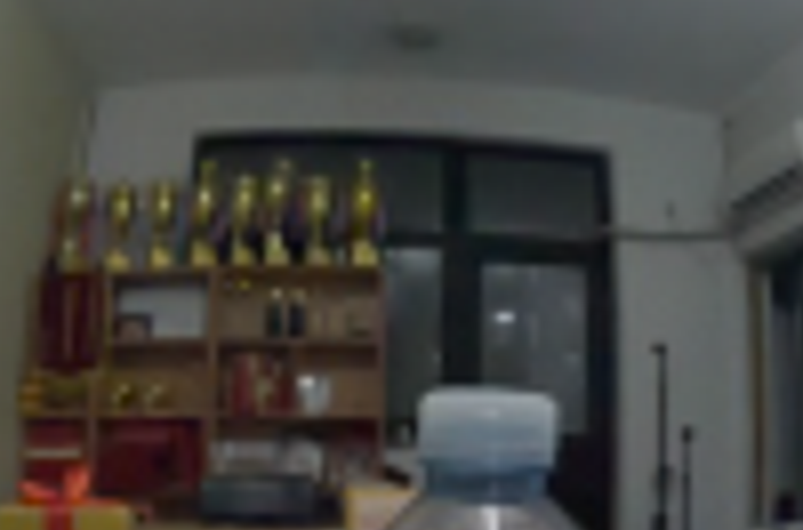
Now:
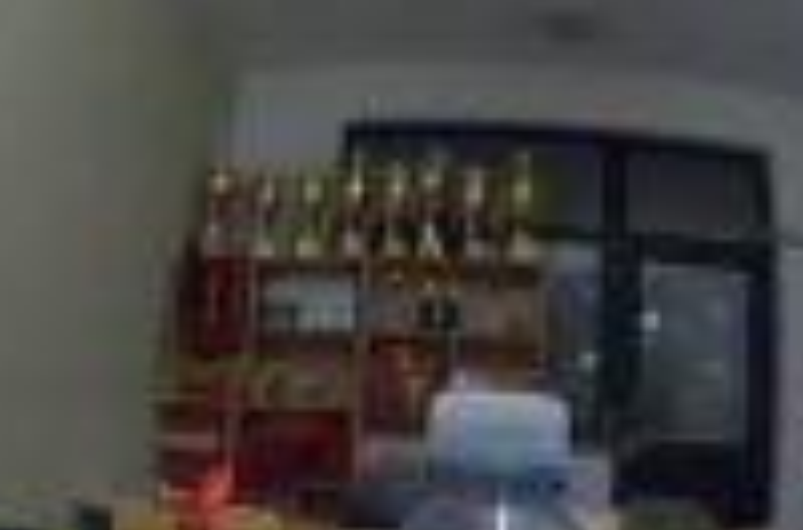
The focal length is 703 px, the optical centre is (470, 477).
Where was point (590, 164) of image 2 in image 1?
[431, 169]
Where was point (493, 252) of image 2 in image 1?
[338, 259]
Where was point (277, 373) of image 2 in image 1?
[132, 382]
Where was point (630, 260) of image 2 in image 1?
[470, 262]
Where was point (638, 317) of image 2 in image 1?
[479, 316]
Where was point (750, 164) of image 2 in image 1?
[590, 165]
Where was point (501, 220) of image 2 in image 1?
[345, 227]
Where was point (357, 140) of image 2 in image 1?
[207, 152]
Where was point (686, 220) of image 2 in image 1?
[525, 221]
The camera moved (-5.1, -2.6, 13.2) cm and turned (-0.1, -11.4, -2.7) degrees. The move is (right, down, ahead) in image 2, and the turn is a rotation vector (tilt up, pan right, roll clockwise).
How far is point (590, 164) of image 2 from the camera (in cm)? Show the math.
In image 1: (431, 169)
Lens distortion: too large to triangulate
Depth ≈ 345.3 cm
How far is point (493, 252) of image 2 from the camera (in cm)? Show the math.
In image 1: (338, 259)
Lens distortion: too large to triangulate
Depth ≈ 328.6 cm
